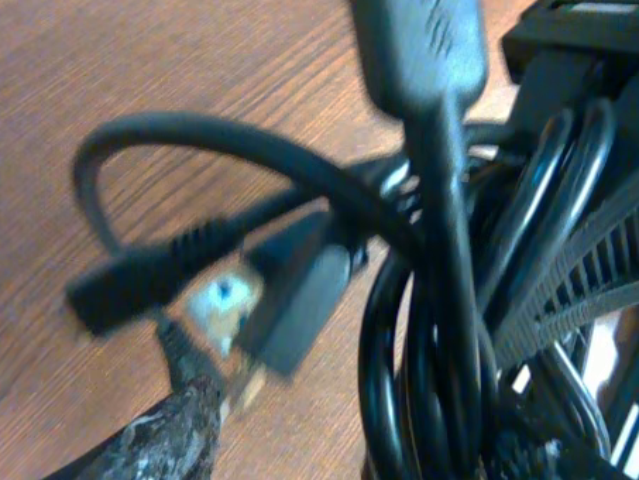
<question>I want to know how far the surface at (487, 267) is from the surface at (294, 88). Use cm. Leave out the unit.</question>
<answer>26.2</answer>
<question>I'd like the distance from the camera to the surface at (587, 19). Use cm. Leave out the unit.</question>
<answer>12.2</answer>
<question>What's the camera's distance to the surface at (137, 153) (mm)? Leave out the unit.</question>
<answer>291</answer>
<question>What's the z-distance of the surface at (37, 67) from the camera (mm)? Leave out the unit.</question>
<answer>289</answer>
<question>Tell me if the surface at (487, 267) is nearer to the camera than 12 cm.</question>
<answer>Yes</answer>
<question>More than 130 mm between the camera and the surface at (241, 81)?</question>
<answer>Yes</answer>
